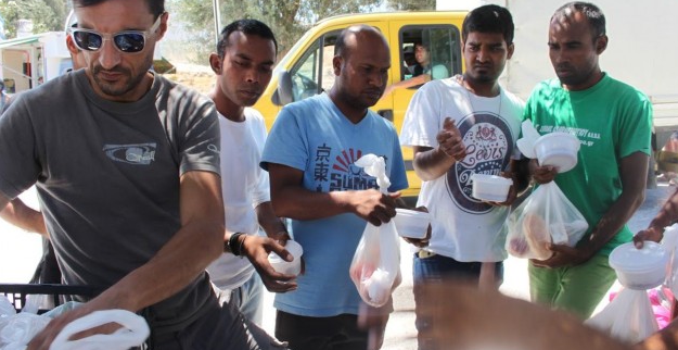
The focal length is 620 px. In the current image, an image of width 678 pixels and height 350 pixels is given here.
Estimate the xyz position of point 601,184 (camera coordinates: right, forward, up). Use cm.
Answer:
(128, 301, -5)

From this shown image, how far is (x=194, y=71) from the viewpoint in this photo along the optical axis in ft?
81.2

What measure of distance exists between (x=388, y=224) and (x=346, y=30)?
3.18 feet

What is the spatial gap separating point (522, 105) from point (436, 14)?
4.44m

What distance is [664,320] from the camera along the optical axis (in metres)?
2.95

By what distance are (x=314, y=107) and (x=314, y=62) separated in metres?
4.72

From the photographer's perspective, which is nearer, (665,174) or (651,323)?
(651,323)

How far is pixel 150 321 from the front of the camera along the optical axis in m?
1.78

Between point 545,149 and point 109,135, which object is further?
point 545,149

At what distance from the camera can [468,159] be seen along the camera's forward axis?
3.07 meters

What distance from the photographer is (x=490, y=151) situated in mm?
3086

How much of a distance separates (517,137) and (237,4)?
2308 cm

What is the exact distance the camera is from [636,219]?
327 inches

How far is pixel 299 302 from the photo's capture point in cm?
261

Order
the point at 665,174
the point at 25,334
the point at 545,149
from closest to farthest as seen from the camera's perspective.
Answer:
the point at 25,334 → the point at 545,149 → the point at 665,174

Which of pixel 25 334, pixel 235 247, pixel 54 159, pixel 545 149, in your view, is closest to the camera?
pixel 25 334

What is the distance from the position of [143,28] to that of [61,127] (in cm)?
38

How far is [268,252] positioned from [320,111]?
2.34 ft

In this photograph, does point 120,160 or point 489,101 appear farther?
point 489,101

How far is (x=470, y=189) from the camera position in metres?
3.09

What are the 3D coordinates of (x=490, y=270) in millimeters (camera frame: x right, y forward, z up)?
(772, 3130, -482)

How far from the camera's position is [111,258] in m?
1.82

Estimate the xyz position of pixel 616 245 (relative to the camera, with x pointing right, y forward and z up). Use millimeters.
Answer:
(1354, 3004, -341)
